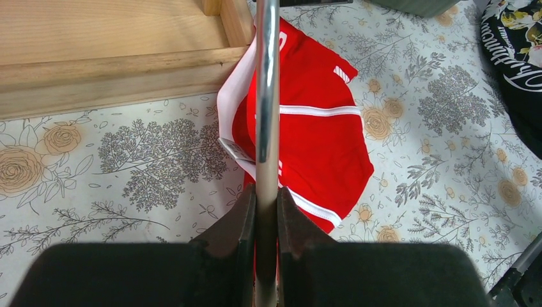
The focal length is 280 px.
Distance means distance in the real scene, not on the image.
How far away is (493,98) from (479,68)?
0.189 feet

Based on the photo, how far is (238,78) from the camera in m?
0.253

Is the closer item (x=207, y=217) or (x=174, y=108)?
(x=207, y=217)

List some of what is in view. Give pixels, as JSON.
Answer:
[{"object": "hanger", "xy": [267, 96]}]

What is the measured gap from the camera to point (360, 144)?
0.937 ft

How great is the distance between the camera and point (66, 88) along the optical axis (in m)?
0.216

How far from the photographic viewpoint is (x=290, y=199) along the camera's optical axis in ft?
0.395

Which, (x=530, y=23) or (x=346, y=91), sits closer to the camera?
(x=346, y=91)

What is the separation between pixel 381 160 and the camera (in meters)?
0.332

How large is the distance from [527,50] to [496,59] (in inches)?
1.63

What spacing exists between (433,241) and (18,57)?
46.0 cm

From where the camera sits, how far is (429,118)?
0.380 metres

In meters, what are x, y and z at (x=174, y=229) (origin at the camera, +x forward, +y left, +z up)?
(0.240, 0.086, -0.065)

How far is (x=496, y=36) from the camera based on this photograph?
451mm

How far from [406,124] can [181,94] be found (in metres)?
0.285

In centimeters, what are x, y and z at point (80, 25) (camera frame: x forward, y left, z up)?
(26.8, 18.9, 12.9)

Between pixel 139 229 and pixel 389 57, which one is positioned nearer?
pixel 139 229

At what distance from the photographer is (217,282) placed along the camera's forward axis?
0.163 feet
